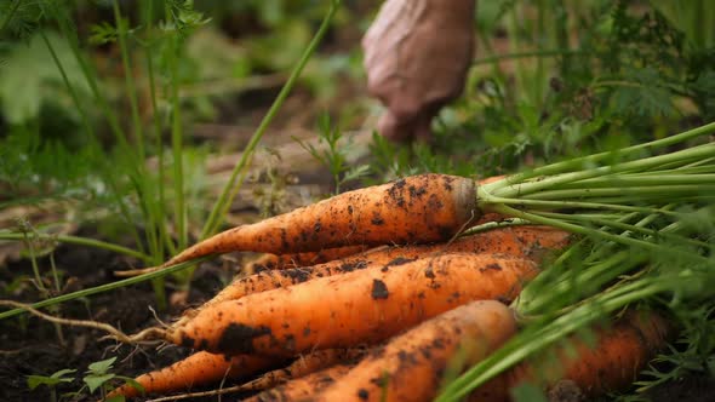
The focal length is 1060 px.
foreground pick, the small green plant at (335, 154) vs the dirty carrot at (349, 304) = the dirty carrot
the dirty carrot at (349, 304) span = 17.7 centimetres
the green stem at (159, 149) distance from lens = 58.1 centimetres
